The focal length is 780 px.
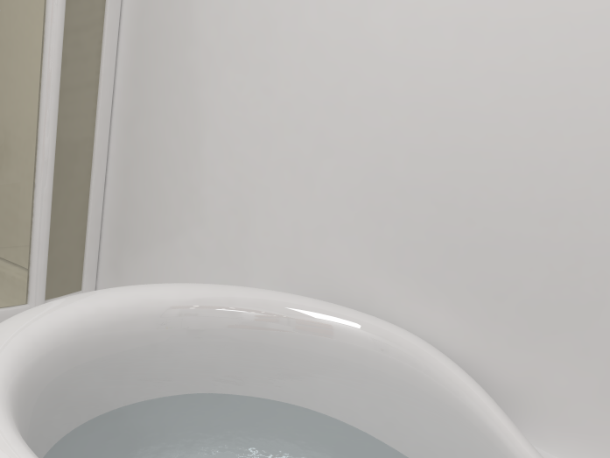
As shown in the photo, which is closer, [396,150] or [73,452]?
[73,452]

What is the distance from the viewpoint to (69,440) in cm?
144

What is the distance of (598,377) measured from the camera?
1479mm

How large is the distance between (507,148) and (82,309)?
0.89 meters

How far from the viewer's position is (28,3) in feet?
6.75

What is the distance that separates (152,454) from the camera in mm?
1435

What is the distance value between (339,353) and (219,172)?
2.22ft

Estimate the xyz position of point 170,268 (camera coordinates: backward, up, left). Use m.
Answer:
(-2.28, -0.12, 0.39)

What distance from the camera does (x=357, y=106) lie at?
1.79 meters

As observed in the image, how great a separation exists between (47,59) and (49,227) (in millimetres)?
470

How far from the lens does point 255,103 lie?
1994mm

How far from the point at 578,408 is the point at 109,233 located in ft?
4.99

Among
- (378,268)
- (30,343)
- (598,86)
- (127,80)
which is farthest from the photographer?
(127,80)

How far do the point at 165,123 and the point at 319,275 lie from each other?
666mm

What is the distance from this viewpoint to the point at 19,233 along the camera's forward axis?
2.23 m

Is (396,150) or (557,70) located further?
(396,150)

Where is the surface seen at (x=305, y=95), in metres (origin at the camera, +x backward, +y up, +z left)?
(-1.89, 0.32, 0.00)

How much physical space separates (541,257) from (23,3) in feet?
4.72

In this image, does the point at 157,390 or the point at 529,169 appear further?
the point at 157,390

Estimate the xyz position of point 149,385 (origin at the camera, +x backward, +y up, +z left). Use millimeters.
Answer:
(-1623, -326, 323)

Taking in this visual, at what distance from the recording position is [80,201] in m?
2.37

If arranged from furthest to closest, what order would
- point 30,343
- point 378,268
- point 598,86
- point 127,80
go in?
point 127,80, point 378,268, point 598,86, point 30,343

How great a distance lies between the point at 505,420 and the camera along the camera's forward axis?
142 cm
